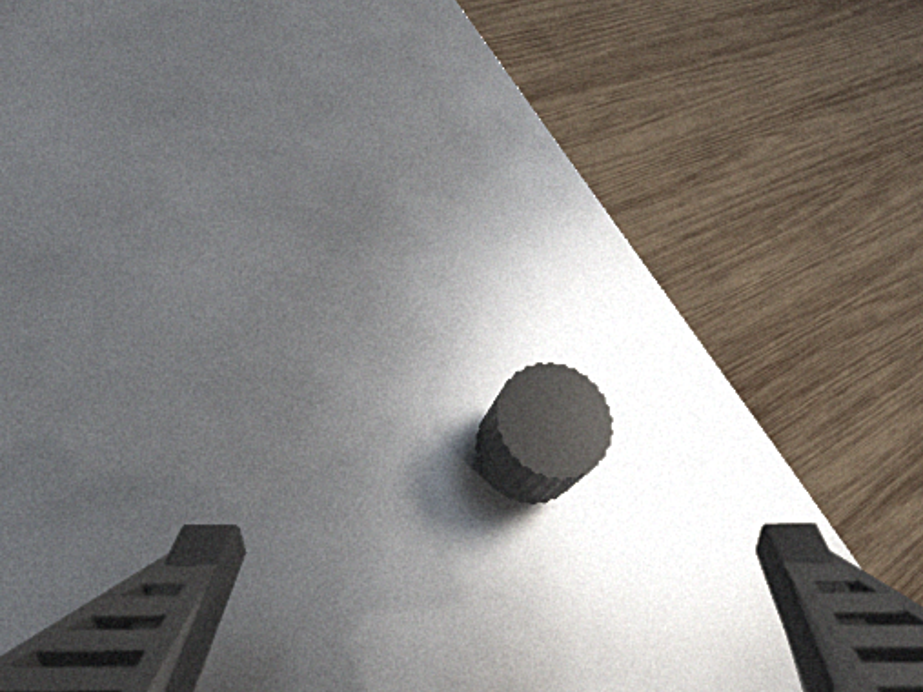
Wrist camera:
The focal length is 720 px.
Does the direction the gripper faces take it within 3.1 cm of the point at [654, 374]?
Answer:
no
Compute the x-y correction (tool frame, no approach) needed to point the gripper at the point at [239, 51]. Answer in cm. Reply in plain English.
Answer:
Jog 8.9 cm to the left and 3.9 cm up.
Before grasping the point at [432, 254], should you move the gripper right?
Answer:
no
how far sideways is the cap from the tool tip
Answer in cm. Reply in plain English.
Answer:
Estimate: 1.0 cm to the right.
